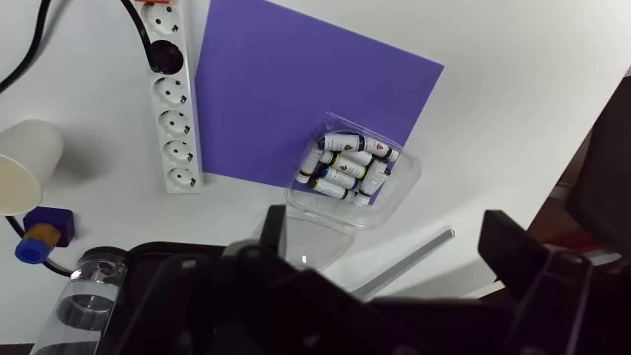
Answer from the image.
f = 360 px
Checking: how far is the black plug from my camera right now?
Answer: It's roughly 41.5 cm from the lens.
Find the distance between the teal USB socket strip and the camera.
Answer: I don't see a teal USB socket strip.
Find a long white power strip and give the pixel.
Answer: (176,138)
